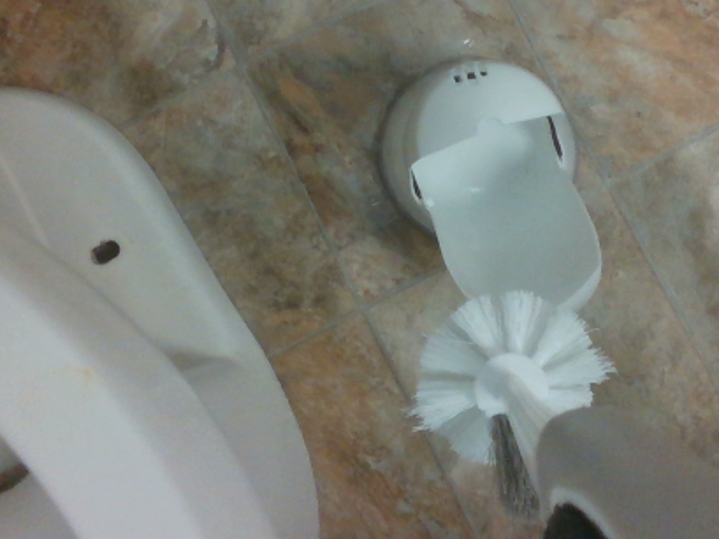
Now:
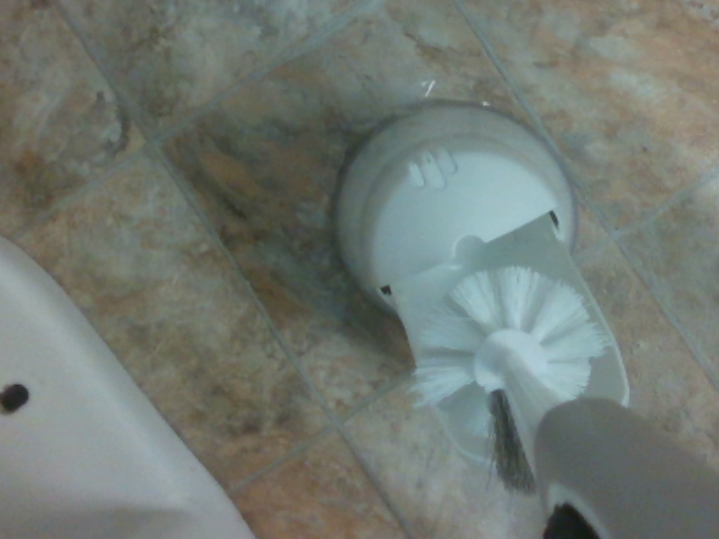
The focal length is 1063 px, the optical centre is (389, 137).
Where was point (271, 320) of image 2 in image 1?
[319, 218]
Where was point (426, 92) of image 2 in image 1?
[466, 49]
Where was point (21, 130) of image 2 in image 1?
[138, 43]
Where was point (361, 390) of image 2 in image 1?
[385, 284]
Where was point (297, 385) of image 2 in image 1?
[334, 273]
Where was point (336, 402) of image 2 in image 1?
[364, 292]
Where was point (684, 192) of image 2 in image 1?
[667, 152]
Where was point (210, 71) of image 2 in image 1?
[294, 12]
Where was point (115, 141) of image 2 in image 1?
[211, 60]
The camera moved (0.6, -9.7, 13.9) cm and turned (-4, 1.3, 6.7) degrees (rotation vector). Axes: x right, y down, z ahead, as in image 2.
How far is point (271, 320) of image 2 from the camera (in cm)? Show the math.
Same point in image 1: (319, 218)
Lens distortion: small
Corrected for the turn = (319, 218) rotated by (4, -1.3, -6.7) degrees = (301, 153)
Shift in y = 153 - 320 = -167 px
Pixels from centre = 153 - 137 = 16 px
Depth = (focal length × move down - pixels from centre × move ahead) / shift = (1063 × (-9.7) - 16 × 13.9) / (-167) = (-10311.1 - 222.4) / (-167) = -10533.5 / (-167) = 63.1 cm
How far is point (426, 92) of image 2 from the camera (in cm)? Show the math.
Same point in image 1: (466, 49)
Lens distortion: small
Corrected for the turn = (466, 49) rotated by (4, -1.3, -6.7) degrees = (427, -33)
Shift in y = -33 - 92 = -125 px
Pixels from centre = -33 - 137 = -170 px
Depth = (focal length × move down - pixels from centre × move ahead) / shift = (1063 × (-9.7) - (-170) × 13.9) / (-125) = (-10311.1 - (-2363)) / (-125) = -7948.1 / (-125) = 63.6 cm
